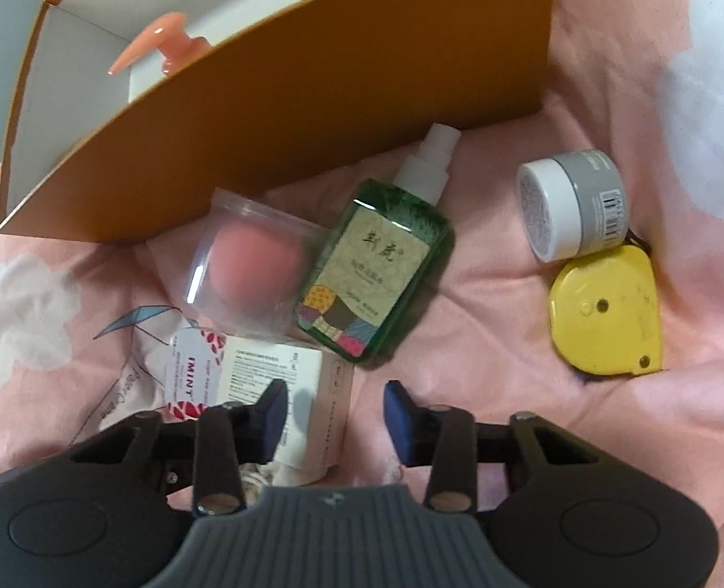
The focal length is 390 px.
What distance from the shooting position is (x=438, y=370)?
0.175 meters

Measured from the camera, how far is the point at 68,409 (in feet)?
0.654

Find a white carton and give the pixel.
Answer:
(290, 379)

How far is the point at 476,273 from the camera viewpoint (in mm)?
170

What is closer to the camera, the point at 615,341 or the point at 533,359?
the point at 615,341

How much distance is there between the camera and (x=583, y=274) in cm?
13.9

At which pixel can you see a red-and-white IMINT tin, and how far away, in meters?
(195, 379), 0.220 meters

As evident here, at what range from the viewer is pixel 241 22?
8.92 inches

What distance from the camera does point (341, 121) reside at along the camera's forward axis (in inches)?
6.16

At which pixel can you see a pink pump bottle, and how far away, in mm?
(159, 42), 126 mm

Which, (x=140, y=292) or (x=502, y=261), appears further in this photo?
(x=140, y=292)

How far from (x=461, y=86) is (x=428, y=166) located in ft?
0.125

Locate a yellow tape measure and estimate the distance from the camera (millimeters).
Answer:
(606, 310), 135 millimeters

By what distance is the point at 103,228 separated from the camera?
210 millimetres

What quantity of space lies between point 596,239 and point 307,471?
15.5cm

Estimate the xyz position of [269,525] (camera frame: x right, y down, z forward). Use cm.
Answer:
(-1.3, 3.5, 5.1)

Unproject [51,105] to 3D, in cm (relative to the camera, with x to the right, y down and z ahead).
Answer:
(-22.1, -13.8, 19.4)

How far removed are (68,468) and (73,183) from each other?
15.0 cm

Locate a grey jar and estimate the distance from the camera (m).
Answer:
[575,205], 0.119 m

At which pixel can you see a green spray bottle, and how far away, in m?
(374,263), 0.164 m

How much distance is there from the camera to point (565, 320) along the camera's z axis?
0.466ft

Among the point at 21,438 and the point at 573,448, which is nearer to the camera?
the point at 573,448

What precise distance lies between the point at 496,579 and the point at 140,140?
0.173 m
